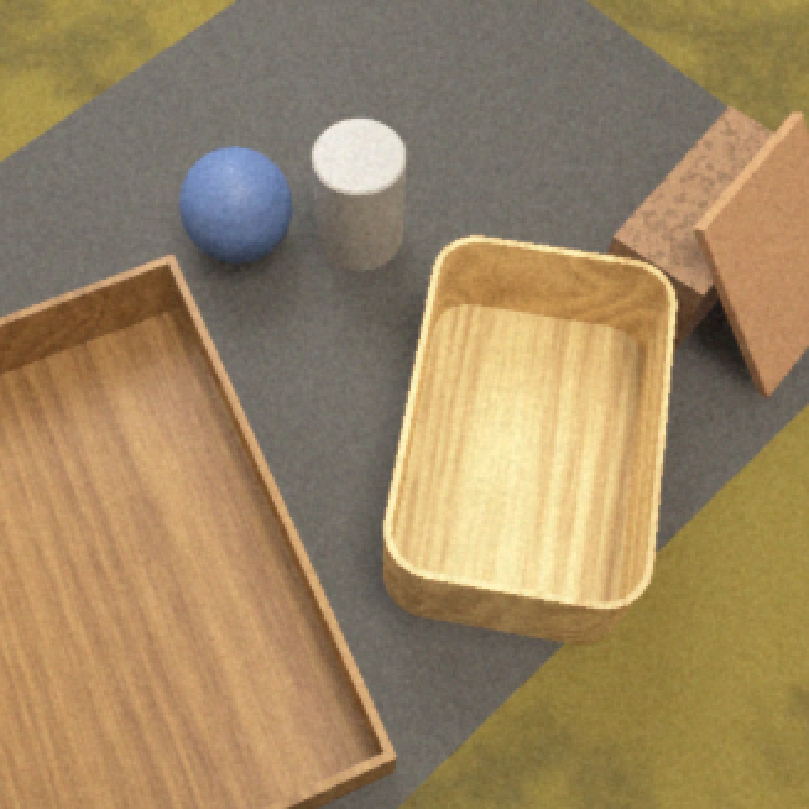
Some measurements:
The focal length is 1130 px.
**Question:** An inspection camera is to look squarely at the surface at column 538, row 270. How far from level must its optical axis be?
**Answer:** 0°.

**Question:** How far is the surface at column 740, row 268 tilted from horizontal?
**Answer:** 52°.

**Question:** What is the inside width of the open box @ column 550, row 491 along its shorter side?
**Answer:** 0.079 m.

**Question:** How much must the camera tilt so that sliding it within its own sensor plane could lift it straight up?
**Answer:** 64°.

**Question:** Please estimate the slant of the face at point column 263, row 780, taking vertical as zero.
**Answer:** 90°.

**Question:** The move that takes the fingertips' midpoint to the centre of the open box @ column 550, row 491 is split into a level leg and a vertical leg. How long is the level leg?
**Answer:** 0.164 m.

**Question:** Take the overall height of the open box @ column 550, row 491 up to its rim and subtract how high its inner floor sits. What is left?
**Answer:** 0.042 m.

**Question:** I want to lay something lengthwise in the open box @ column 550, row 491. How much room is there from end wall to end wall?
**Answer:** 0.121 m.

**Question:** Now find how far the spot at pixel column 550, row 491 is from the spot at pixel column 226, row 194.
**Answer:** 0.157 m.

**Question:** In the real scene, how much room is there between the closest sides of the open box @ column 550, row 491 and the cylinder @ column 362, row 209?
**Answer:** 0.030 m.

